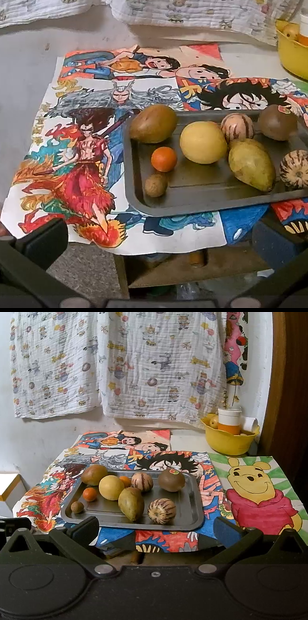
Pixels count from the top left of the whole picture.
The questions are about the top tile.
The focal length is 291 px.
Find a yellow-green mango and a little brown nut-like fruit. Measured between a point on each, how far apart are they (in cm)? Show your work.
Yellow-green mango: pixel (252, 166), depth ≈ 33.9 cm
Little brown nut-like fruit: pixel (156, 185), depth ≈ 33.6 cm
Difference in the image plane ≈ 11.8 cm
Depth difference = 33.9 − 33.6 = 0.3 cm
Total distance = √(difference in the image plane² + depth difference²) = √(11.8² + 0.3²) = 11.8 cm
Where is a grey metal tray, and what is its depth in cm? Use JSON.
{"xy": [236, 198], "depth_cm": 34.7}
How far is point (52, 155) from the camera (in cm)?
40.3
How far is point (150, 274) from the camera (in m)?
0.585
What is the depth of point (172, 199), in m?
0.347
